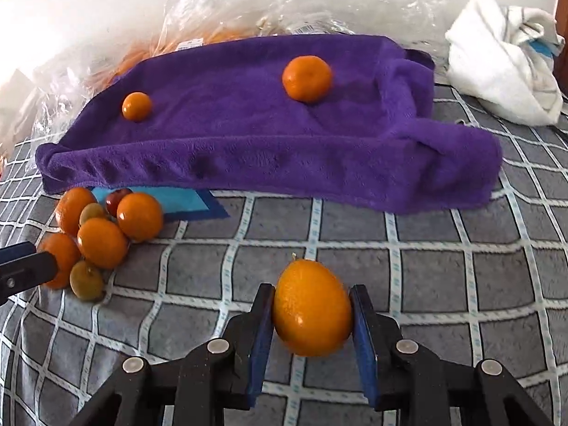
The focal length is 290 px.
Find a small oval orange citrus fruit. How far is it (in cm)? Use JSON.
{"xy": [311, 313], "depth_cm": 9.8}
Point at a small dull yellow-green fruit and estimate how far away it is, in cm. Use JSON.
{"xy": [87, 280], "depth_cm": 13.2}
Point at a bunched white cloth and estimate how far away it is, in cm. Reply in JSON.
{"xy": [506, 58], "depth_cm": 17.8}
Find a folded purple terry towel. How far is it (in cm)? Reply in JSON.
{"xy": [261, 137], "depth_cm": 15.7}
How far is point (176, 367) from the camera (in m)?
0.070
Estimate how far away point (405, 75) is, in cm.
19.6
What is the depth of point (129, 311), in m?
0.133
